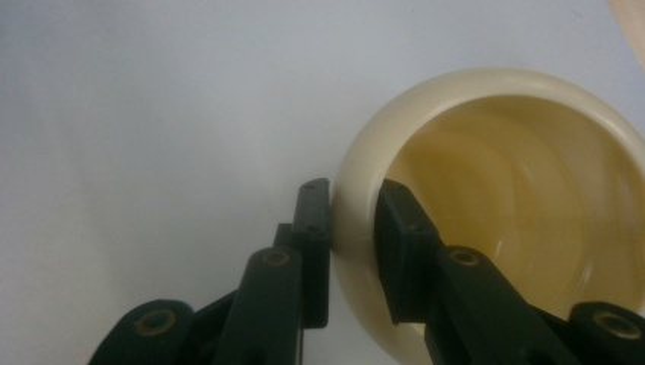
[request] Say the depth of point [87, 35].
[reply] 7.8 inches.
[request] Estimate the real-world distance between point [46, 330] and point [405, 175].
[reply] 8.4 inches.
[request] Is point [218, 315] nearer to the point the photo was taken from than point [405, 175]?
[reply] Yes.
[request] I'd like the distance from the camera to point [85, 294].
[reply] 7.2 inches.
